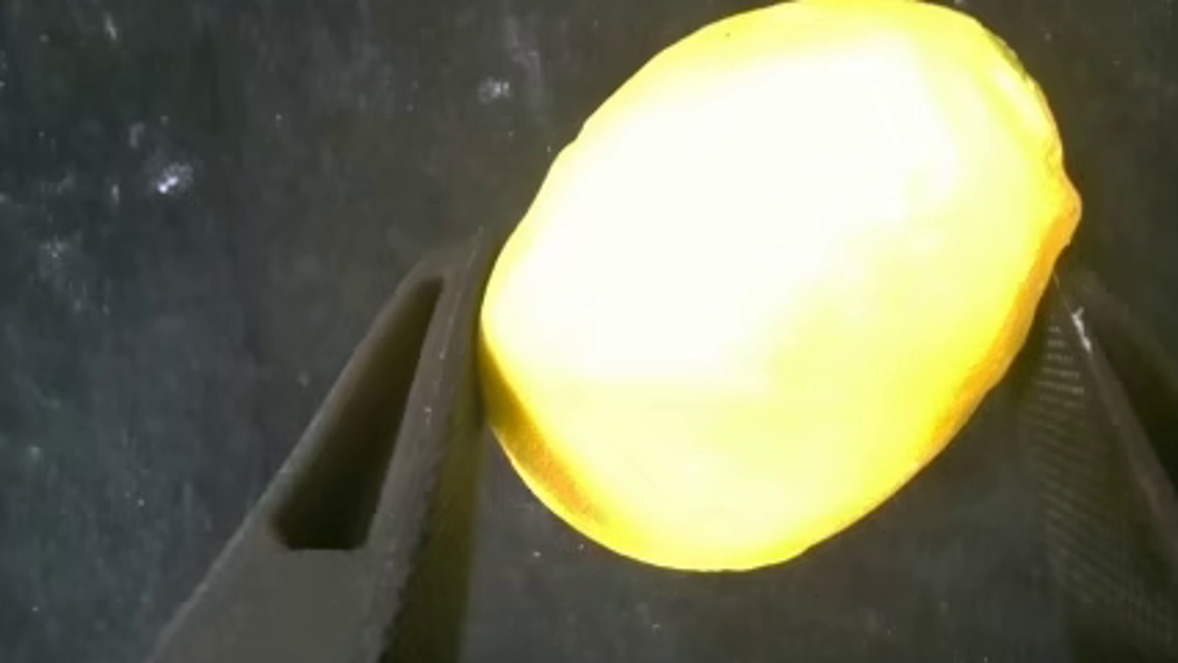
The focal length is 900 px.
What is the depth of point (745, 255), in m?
0.094
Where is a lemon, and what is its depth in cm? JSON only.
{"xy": [775, 272], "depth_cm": 9.3}
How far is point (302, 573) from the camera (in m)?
0.081
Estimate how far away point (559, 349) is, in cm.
10.1
